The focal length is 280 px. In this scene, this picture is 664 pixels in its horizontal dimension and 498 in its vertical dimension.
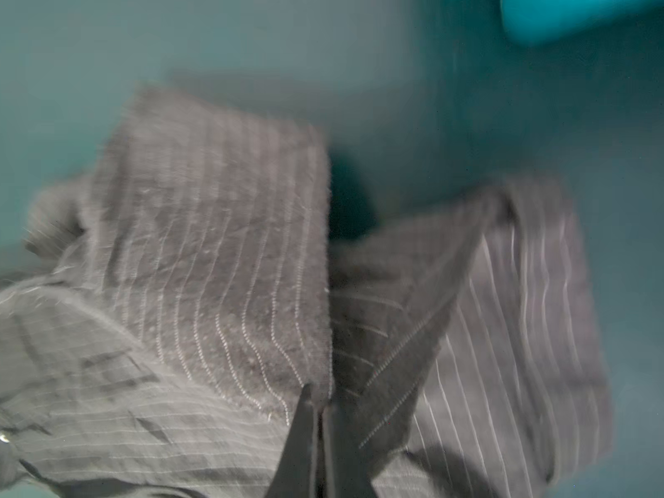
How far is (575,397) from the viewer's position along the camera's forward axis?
170 mm

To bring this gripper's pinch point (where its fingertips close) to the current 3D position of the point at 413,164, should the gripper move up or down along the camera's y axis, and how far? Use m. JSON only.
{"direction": "up", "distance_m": 0.099}

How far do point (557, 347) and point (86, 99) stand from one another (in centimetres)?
42.1

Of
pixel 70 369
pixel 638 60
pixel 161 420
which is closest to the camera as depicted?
pixel 638 60

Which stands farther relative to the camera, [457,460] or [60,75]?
[60,75]

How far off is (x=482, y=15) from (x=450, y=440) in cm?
23.7

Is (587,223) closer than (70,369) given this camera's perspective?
Yes

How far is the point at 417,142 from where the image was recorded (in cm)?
18.0

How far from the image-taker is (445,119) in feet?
0.573

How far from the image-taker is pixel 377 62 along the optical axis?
0.178 m

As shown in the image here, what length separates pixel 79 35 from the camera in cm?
25.0

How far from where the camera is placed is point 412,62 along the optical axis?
0.572 feet

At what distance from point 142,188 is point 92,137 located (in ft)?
0.539

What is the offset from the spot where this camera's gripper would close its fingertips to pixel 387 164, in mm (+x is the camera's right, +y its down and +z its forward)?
(44, -101, 90)

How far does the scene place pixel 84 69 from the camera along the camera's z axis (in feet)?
0.823

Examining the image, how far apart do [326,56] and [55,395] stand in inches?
16.16

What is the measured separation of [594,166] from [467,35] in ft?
0.323

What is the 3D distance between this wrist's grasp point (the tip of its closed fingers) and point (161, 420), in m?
0.234

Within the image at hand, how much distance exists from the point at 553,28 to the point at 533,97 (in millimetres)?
31

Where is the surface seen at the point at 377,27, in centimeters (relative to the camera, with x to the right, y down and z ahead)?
(2.8, -13.2, 17.7)

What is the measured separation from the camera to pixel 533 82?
162mm

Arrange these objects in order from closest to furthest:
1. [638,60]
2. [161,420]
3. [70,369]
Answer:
[638,60]
[161,420]
[70,369]

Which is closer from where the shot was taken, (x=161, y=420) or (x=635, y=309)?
(x=635, y=309)

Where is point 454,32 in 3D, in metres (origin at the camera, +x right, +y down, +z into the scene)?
(0.072, -0.121, 0.169)

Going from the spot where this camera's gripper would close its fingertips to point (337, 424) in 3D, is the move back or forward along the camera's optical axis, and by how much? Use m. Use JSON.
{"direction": "back", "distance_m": 0.021}

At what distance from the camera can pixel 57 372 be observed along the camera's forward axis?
284 mm

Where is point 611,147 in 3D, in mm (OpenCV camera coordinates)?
(147, -51, 157)
